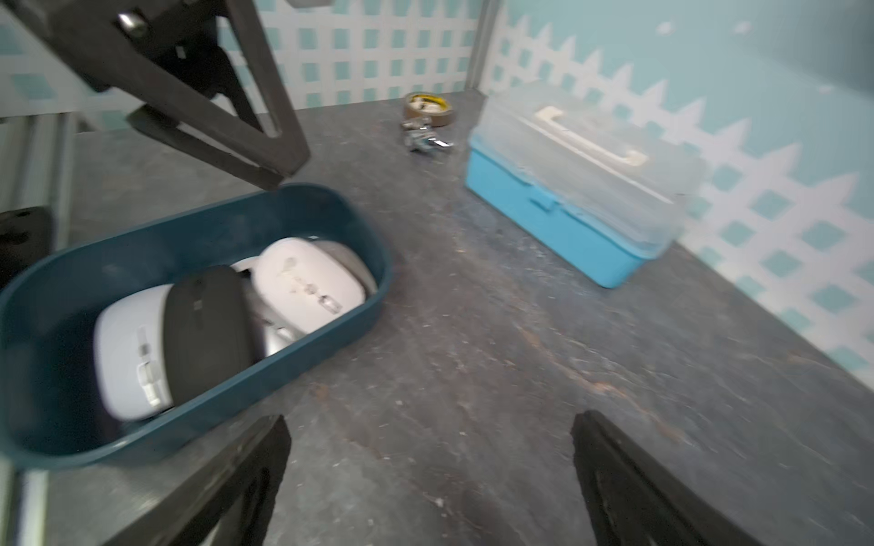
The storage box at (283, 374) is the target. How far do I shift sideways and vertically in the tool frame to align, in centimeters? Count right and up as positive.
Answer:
[-11.4, -8.5]
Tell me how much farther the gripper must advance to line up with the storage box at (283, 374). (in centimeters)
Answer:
11.0
